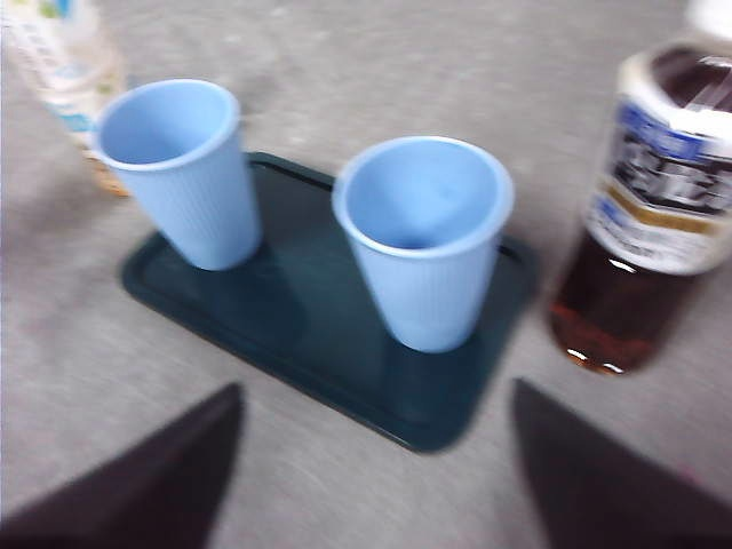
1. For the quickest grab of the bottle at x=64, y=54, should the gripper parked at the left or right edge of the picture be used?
left
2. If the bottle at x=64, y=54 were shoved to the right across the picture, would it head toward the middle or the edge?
the middle
